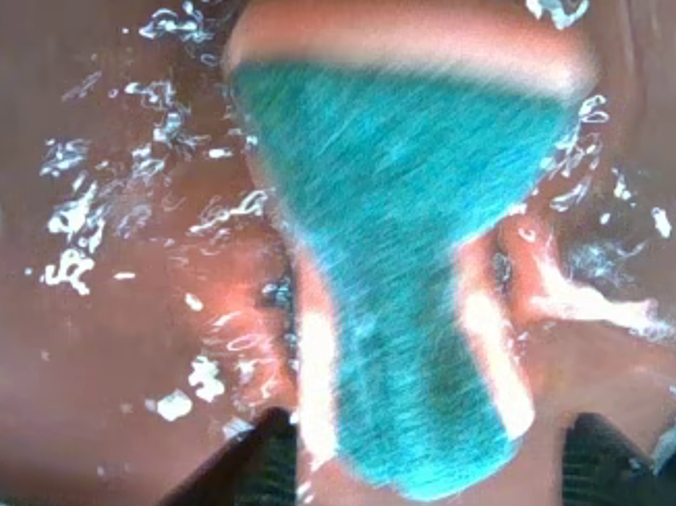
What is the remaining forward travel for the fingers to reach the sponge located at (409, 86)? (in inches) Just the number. 0.8
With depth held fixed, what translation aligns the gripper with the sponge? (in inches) 0.1 left, 1.8 up
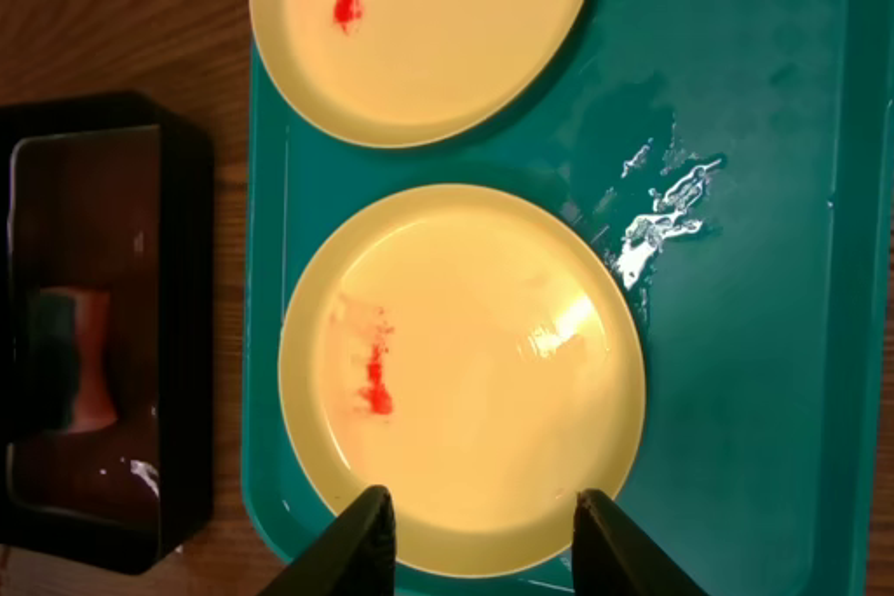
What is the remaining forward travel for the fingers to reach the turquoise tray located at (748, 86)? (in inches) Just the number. 7.4
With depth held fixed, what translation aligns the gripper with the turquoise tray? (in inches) 4.5 right, 2.3 up
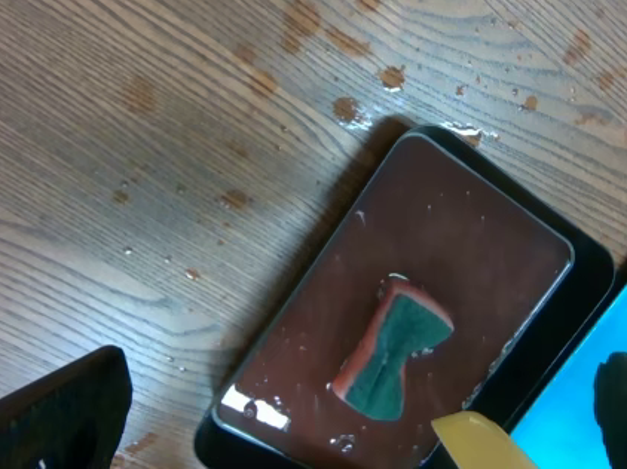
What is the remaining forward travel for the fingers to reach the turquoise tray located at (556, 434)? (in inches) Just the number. 8.0
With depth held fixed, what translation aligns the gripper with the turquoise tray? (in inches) 6.3 right, 10.9 down
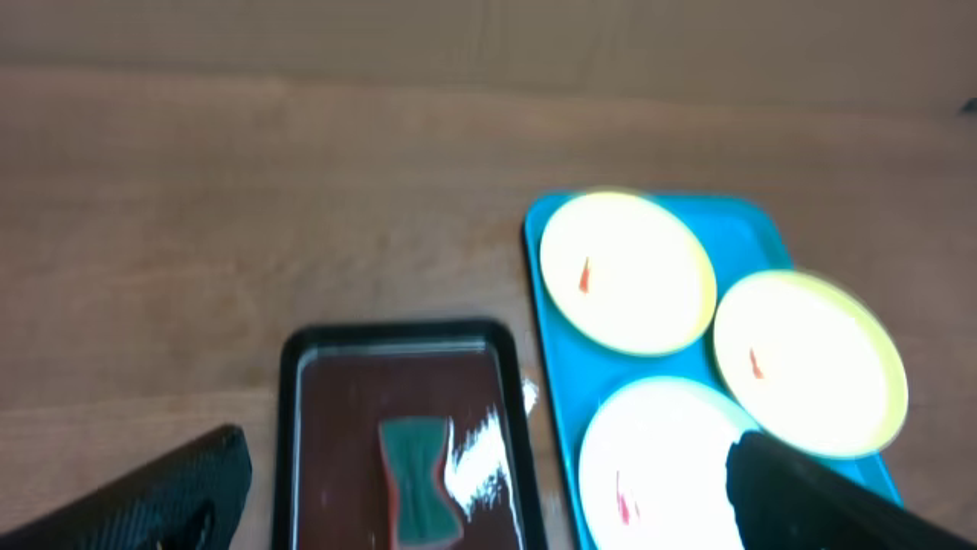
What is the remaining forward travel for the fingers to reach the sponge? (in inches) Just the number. 7.2
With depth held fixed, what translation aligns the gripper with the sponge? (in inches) 1.9 left, 10.1 down
